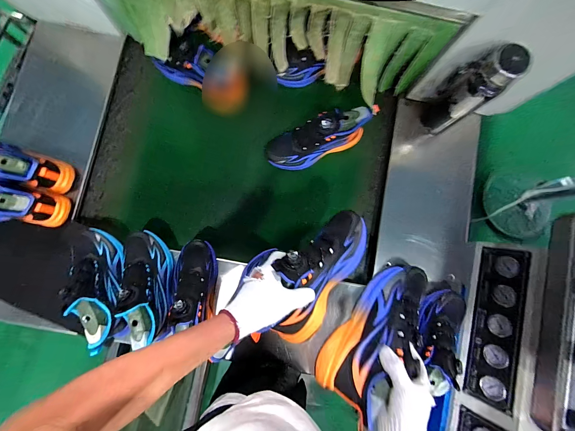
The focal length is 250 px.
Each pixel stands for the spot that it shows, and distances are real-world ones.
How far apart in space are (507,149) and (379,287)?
1.41 metres

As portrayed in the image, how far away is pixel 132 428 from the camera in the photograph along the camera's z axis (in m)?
1.01

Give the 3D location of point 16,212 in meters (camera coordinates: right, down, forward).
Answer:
(-0.574, -0.005, 0.535)

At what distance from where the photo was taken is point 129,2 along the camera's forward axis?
564 mm

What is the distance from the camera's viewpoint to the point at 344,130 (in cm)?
62.5

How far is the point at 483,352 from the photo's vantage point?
69.7 cm

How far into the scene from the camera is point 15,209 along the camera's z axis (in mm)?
531

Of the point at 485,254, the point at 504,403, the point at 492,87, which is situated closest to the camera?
the point at 492,87

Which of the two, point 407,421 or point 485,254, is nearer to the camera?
point 407,421

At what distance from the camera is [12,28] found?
2.643 ft

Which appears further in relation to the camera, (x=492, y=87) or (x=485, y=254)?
(x=485, y=254)

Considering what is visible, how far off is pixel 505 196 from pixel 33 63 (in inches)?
75.82

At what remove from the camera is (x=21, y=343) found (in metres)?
1.19

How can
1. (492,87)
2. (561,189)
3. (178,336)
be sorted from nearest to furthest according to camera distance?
(178,336)
(492,87)
(561,189)

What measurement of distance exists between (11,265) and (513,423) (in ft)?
4.14

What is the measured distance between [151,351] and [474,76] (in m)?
0.77

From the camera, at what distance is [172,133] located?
72.3cm

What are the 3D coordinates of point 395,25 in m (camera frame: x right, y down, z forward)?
(0.212, -0.374, 0.497)

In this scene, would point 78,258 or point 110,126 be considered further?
point 110,126

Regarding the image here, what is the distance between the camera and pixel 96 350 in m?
0.49

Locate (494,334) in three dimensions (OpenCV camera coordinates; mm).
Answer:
(561, 321, 683)

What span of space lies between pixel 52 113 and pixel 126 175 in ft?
0.79

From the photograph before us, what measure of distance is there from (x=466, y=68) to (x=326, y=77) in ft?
0.97
